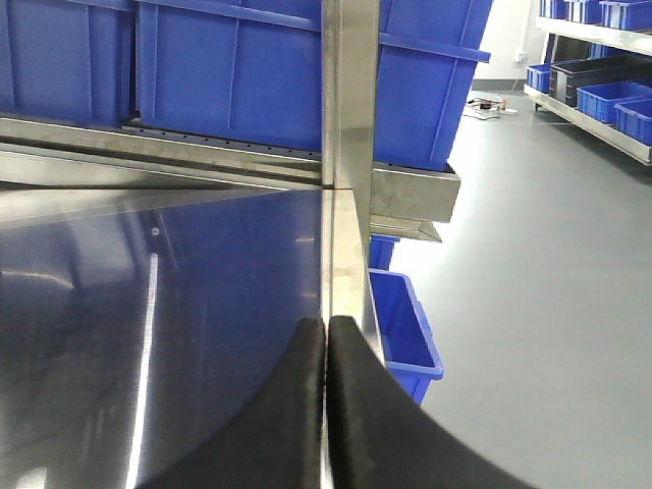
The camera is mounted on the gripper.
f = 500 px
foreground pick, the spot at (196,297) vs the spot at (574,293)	the spot at (196,297)
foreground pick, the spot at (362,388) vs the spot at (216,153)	the spot at (362,388)
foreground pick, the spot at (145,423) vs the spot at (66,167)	the spot at (145,423)
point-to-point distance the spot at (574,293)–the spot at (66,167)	173.6cm
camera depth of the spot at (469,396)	135.9cm
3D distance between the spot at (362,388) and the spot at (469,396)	139.9cm
